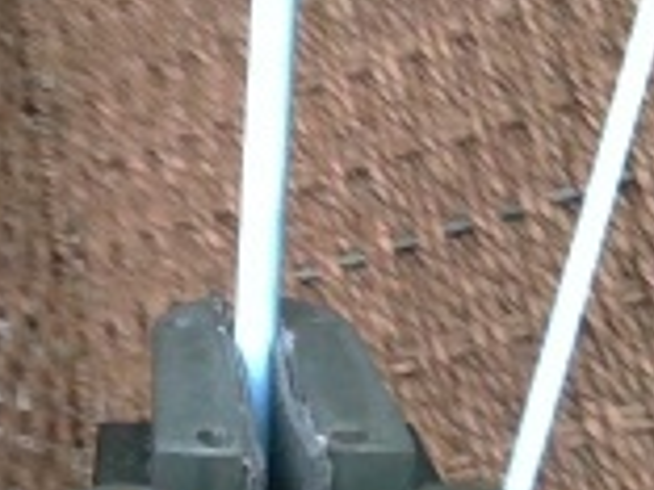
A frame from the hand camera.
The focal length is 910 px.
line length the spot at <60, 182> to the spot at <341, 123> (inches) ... 3
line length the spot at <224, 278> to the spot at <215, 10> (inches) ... 3
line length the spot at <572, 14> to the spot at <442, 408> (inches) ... 4
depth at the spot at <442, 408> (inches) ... 8
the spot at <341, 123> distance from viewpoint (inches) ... 9
